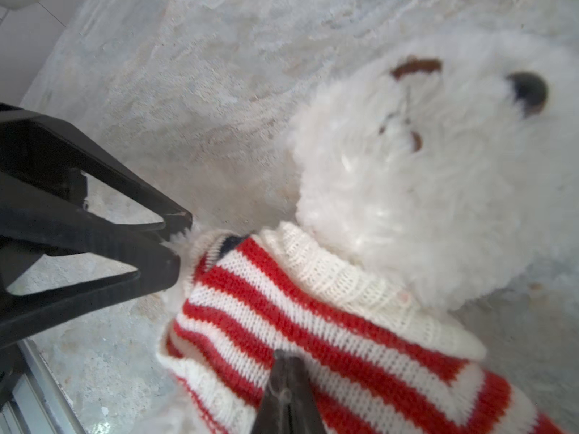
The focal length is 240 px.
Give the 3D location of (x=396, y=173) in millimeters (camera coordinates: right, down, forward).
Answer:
(33, -12, 78)

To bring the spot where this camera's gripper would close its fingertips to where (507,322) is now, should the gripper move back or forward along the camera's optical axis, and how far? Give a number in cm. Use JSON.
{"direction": "forward", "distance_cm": 4.3}

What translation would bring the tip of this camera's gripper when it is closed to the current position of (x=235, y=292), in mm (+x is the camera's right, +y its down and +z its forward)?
(-19, -26, 11)

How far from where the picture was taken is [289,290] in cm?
9.2

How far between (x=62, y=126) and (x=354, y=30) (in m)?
0.223

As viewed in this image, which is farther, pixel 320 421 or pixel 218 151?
pixel 218 151

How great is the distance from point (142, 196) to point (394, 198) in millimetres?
118

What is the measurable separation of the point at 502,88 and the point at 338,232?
0.063 meters

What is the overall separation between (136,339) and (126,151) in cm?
19.2

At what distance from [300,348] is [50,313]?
92 millimetres

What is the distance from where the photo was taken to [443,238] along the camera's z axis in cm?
7.9

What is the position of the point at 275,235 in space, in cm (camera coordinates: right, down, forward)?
(-0.7, 0.8, 10.9)

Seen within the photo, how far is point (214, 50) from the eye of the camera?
27.5cm

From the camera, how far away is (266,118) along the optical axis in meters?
0.227

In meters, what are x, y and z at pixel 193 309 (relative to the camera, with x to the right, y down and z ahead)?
(-0.045, 0.040, 0.109)

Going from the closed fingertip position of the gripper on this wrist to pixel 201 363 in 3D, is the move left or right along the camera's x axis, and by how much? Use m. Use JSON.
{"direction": "left", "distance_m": 0.033}

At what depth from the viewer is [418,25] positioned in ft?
0.669

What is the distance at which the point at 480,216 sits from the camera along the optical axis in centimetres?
7.8

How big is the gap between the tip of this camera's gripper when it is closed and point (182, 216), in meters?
0.089

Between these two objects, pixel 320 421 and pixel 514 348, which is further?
pixel 514 348

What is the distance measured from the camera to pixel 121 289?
0.306 ft

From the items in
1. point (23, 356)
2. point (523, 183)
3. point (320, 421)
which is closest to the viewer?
point (320, 421)

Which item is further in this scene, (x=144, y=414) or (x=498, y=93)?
(x=144, y=414)

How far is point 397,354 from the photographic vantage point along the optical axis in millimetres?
77

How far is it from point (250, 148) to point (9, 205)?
17.0 cm

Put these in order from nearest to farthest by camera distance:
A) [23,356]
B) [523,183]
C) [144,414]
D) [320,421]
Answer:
[320,421], [523,183], [144,414], [23,356]

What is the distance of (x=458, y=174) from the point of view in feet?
0.252
